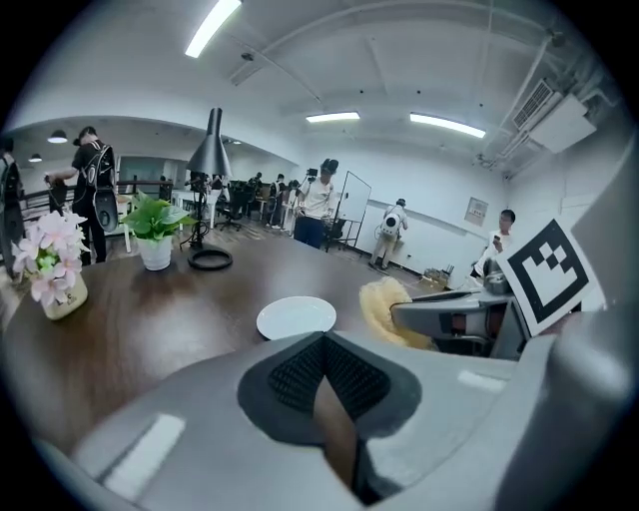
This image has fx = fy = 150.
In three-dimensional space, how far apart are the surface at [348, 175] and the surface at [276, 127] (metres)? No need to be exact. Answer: 2.7 m
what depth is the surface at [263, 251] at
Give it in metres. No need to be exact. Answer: The camera is 0.6 m from the surface at [263, 251].
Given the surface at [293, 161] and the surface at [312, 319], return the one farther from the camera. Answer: Looks like the surface at [293, 161].
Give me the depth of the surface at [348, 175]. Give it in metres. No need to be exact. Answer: Roughly 2.4 m.
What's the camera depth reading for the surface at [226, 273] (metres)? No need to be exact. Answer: Depth: 0.4 m.
